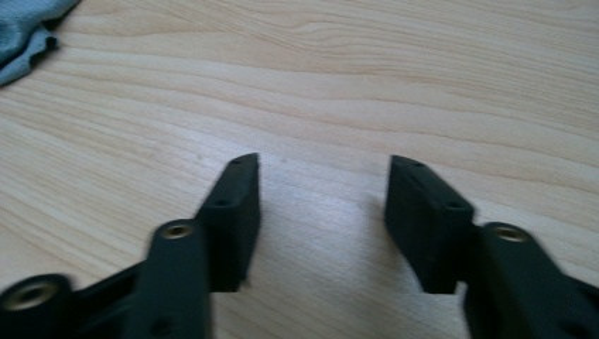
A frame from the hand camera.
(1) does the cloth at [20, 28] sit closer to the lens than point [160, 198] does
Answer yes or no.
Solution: No
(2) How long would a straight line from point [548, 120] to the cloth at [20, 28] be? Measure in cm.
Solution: About 25.4 cm
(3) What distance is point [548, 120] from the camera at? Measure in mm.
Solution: About 132 mm
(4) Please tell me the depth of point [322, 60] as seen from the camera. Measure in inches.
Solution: About 5.9 in
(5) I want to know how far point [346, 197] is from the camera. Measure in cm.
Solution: About 11.3 cm
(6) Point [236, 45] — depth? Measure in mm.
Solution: About 154 mm
